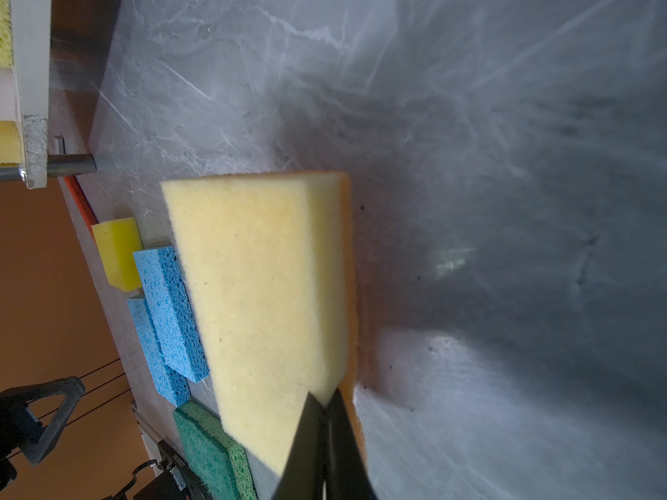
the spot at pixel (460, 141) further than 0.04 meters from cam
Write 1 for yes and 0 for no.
1
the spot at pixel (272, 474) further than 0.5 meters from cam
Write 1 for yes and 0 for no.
0
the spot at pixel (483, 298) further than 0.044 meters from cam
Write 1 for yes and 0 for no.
1
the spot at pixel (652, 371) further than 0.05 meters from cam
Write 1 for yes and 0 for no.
1
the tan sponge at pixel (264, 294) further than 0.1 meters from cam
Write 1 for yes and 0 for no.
0
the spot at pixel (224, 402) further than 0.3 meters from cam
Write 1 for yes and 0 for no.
0
